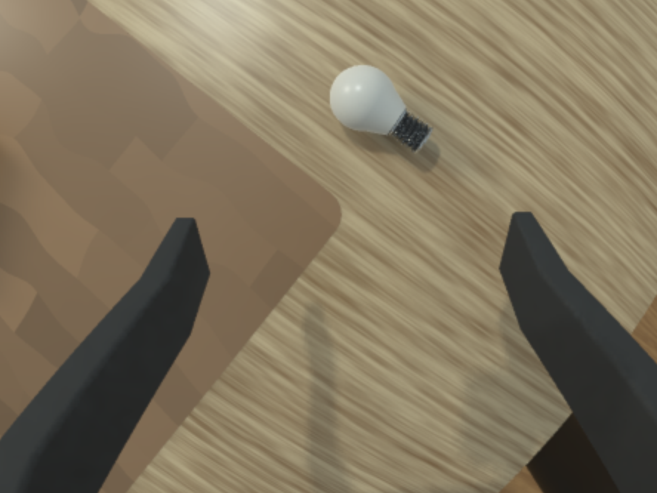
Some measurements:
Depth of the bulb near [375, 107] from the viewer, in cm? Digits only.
16.1

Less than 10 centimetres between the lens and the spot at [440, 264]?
no

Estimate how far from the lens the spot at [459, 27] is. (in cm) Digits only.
17.8

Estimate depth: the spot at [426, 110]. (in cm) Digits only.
18.4

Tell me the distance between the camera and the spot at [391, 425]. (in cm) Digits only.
20.6

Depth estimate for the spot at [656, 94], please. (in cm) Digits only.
17.8

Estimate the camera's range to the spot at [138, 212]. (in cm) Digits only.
19.4

